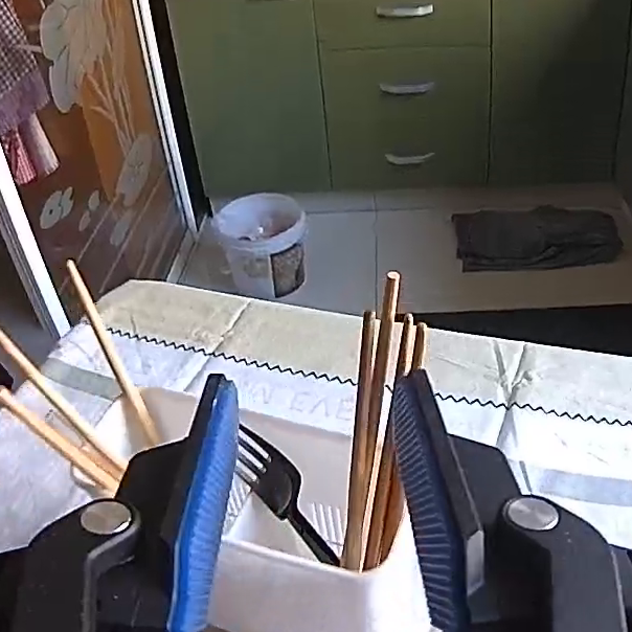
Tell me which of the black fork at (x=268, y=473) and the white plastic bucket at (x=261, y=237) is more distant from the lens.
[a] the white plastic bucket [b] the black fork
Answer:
a
